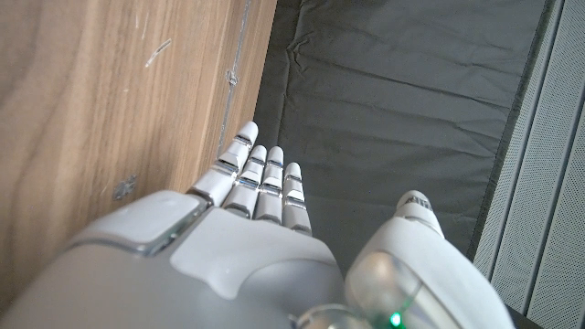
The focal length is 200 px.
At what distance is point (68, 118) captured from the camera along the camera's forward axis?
0.353ft

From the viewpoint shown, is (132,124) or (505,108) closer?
(132,124)

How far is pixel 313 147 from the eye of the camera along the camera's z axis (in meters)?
0.650

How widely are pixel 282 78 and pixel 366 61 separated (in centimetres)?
26.8

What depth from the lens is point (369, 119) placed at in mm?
654

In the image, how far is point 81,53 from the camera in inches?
4.24

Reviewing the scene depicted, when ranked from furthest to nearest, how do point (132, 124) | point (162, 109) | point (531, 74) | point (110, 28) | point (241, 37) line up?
point (531, 74)
point (241, 37)
point (162, 109)
point (132, 124)
point (110, 28)

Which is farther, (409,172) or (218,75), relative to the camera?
(409,172)

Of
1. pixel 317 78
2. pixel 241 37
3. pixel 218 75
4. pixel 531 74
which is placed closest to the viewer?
pixel 218 75

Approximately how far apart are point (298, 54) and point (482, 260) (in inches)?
60.11

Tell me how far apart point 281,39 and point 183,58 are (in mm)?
489

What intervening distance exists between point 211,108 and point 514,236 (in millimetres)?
1679

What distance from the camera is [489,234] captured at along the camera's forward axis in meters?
1.216

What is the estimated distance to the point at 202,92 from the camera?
255 mm

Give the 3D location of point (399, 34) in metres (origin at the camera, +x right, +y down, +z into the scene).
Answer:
(0.325, -0.398, 0.636)

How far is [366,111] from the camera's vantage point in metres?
0.651

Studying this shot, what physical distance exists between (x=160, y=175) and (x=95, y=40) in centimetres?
11.7

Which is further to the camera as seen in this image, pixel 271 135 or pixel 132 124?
pixel 271 135

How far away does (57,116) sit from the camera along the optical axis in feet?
0.336

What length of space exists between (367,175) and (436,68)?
0.382 m

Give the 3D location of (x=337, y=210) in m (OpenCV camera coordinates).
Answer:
(0.139, 0.120, 0.679)

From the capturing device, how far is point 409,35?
63.8cm

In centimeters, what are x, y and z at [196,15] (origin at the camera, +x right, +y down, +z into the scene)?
(-10.2, -14.8, 20.8)
